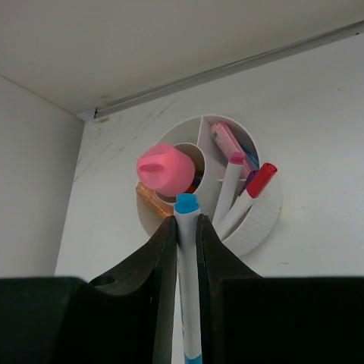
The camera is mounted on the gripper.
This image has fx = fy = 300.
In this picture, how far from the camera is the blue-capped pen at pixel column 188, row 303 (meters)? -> roughly 0.155 meters
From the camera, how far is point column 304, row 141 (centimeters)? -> roughly 34.7 centimeters
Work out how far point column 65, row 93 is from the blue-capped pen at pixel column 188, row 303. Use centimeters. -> roughly 54.4 centimeters
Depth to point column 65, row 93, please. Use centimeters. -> roughly 59.1 centimeters
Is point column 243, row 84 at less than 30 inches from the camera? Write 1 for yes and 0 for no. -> 1
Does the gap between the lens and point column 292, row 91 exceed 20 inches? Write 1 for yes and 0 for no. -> 0
